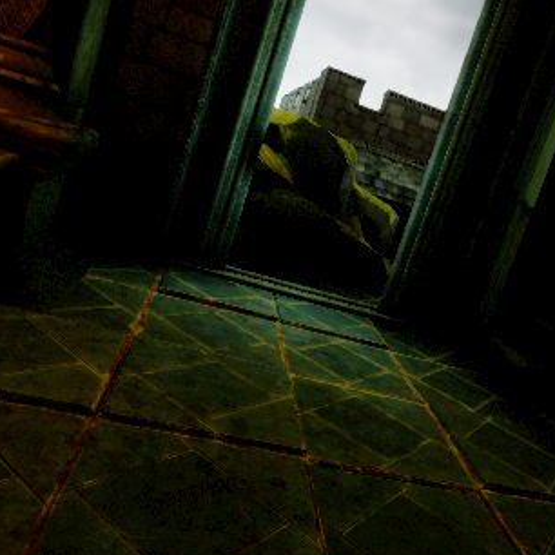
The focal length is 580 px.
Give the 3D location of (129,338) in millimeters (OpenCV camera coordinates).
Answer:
(-936, 392, 4057)

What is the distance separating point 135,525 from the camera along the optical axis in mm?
2405

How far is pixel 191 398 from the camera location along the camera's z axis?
3.45 metres

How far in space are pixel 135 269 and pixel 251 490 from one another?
10.7 ft

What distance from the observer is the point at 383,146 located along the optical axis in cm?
1932

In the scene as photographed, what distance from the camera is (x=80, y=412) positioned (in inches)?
120

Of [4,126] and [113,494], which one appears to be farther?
[4,126]

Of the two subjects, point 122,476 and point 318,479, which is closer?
point 122,476

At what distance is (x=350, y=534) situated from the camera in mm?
2708

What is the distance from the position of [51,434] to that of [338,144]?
31.9 feet

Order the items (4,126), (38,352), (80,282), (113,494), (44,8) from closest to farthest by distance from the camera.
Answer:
(113,494)
(38,352)
(4,126)
(44,8)
(80,282)

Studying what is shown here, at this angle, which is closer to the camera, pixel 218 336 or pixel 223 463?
pixel 223 463

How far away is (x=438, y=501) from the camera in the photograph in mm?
3162

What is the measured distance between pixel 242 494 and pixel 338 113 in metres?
17.6

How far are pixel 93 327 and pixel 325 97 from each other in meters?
16.3

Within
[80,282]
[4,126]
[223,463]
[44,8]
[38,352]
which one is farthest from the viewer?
[80,282]

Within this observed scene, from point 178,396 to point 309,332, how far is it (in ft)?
6.78

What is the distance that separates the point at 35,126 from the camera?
4061mm

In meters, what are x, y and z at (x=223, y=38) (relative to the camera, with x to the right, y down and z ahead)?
(-0.47, -2.25, 5.52)

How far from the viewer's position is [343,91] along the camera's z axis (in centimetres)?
1879

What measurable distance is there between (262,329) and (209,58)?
8.22 ft

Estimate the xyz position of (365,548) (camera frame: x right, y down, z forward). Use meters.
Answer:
(0.41, 1.22, 2.63)

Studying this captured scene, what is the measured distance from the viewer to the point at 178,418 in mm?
3197
